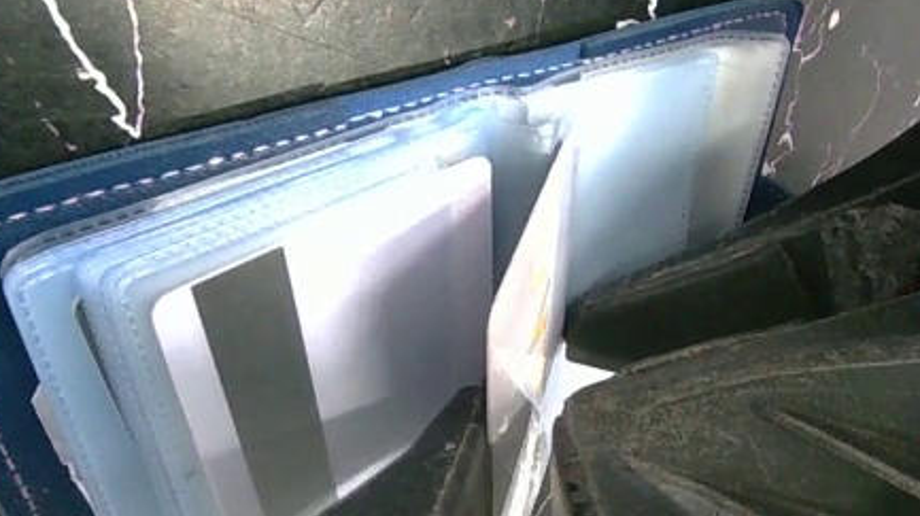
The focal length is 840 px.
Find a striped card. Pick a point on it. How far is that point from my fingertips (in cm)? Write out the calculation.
Where the fingertips would meet: pixel (520, 407), depth ≈ 14.9 cm
Striped card: pixel (262, 385), depth ≈ 11.9 cm
Ahead = object depth − fingertip depth = 11.9 − 14.9 = -3.0 cm
Right of the fingertips ≈ -3.7 cm
Down from the fingertips ≈ -0.7 cm
Total distance = √(ahead² + right² + down²) = √((-3.0)² + (-3.7)² + (-0.7)²) = 4.8 cm
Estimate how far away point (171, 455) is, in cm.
11.6
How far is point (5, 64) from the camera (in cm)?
9.0
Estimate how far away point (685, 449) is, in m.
0.148
